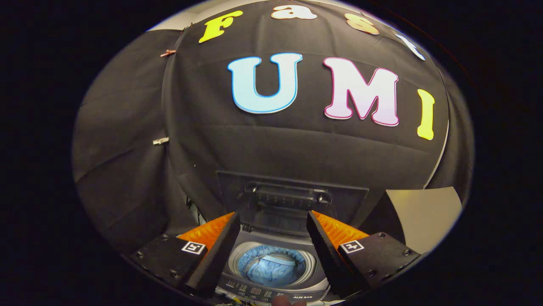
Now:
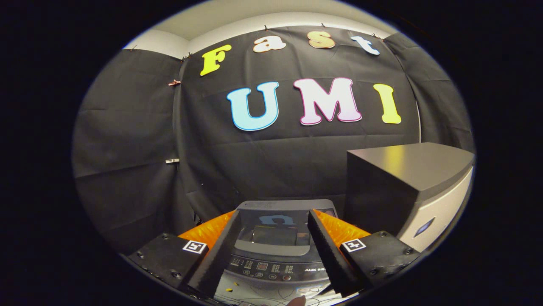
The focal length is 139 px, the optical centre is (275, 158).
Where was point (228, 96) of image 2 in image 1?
[230, 65]
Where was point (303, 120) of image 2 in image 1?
[328, 110]
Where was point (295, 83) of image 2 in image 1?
[326, 61]
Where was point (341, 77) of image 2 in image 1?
[385, 69]
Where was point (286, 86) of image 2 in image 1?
[313, 63]
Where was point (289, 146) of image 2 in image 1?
[303, 141]
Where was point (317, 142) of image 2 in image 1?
[339, 142]
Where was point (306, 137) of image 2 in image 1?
[327, 133]
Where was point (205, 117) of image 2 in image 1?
[199, 91]
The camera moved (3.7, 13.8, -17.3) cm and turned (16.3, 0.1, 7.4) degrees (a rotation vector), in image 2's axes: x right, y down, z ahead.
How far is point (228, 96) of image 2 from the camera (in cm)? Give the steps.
Match in image 1: (230, 65)
Lens distortion: too large to triangulate
Estimated depth ≈ 75.5 cm
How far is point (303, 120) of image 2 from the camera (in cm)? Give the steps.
Match in image 1: (328, 110)
Lens distortion: too large to triangulate
Estimated depth ≈ 70.0 cm
